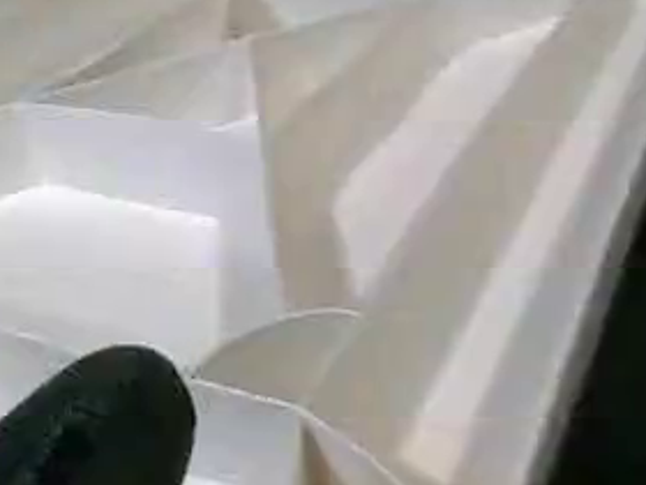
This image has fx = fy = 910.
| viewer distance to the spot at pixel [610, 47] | 44.9 cm |
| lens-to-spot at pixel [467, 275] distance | 29.1 cm |
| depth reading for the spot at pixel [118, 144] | 36.7 cm |
